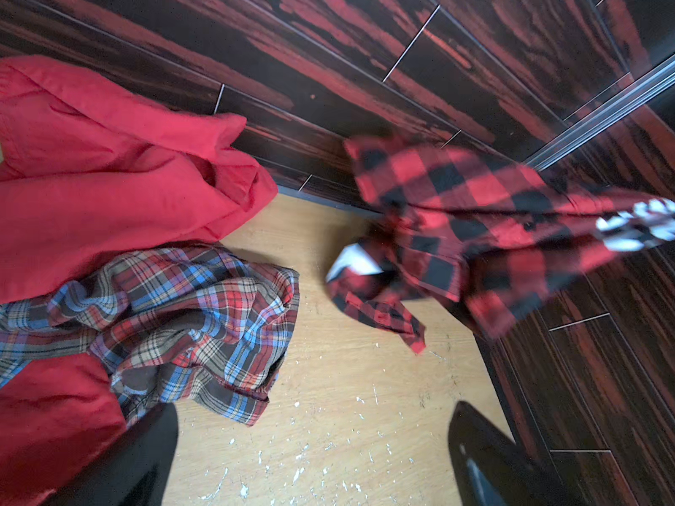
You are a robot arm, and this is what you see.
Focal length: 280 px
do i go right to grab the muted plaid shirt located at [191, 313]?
No.

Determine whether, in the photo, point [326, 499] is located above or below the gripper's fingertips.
Point [326, 499] appears below the gripper's fingertips in the photo.

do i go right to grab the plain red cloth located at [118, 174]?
No.

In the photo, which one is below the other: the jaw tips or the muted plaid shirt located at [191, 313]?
The jaw tips appear below the muted plaid shirt located at [191, 313] in the photo.

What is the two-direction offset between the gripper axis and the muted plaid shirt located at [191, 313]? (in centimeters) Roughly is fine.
You'd move 12 cm left and 10 cm down.

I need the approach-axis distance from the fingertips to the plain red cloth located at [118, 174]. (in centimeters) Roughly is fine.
27 cm ahead.

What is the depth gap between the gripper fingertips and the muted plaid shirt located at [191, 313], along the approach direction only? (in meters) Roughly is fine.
0.19 m ahead.

